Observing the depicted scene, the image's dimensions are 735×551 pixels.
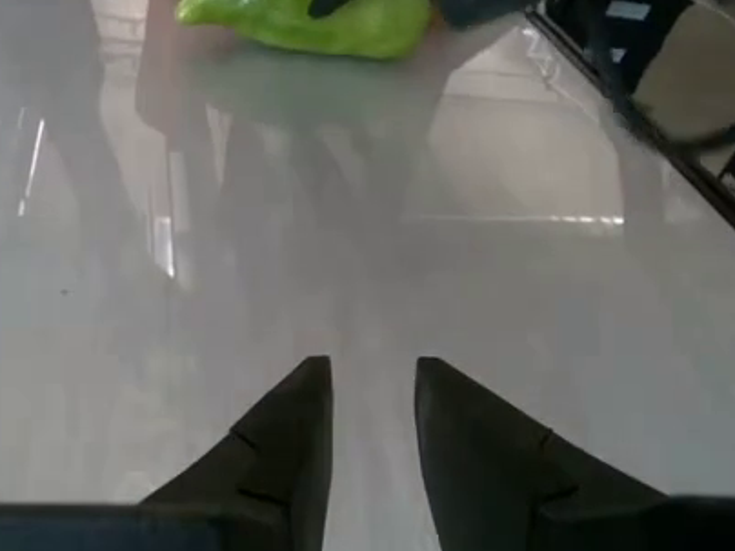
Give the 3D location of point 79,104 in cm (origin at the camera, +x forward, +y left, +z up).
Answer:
(22.9, 11.6, 6.9)

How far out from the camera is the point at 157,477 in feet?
0.44

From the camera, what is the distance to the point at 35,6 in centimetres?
27.6

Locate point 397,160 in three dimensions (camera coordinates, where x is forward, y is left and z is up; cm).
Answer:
(25.4, -1.2, 4.9)

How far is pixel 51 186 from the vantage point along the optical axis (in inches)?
7.59

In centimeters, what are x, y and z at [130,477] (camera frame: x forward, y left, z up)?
(13.2, 5.5, -4.7)

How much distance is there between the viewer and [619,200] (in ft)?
0.90

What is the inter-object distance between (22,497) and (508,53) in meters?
0.34

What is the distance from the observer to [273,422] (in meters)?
0.08

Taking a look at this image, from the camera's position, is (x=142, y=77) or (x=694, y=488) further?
(x=142, y=77)

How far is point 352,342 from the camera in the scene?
6.98 inches

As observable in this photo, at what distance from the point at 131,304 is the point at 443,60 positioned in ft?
0.79

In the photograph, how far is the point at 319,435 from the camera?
0.243ft

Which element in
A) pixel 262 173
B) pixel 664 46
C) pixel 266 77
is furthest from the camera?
pixel 664 46

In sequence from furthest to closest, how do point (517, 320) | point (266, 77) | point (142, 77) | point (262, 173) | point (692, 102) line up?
point (692, 102) > point (266, 77) > point (142, 77) > point (262, 173) > point (517, 320)

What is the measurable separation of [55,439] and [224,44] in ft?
0.72

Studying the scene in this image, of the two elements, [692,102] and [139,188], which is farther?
[692,102]

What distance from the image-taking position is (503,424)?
0.08 m

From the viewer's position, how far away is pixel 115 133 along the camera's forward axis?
22.1 cm

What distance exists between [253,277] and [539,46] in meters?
0.29

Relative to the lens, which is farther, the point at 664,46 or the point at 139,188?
the point at 664,46

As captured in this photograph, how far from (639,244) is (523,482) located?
216 millimetres

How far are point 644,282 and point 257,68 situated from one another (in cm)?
19.6
